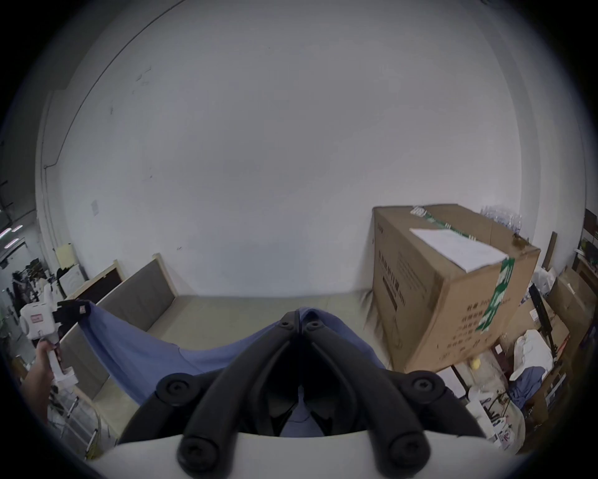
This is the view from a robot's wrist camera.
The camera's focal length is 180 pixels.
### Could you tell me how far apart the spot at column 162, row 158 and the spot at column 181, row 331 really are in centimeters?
109.1cm

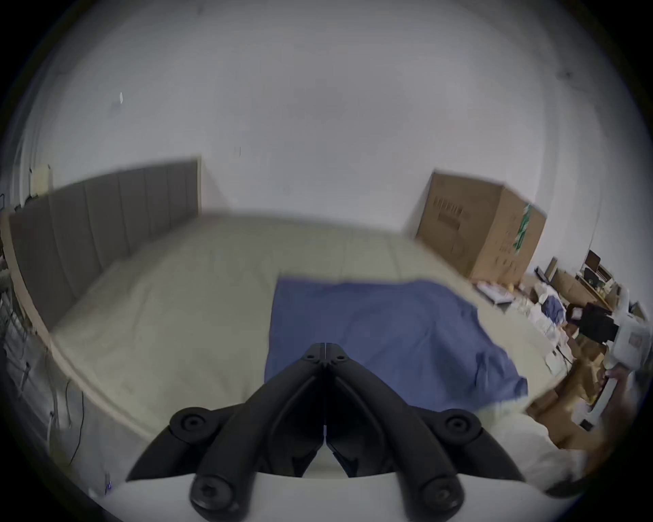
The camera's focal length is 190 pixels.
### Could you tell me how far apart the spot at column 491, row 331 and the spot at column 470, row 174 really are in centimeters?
122.4cm

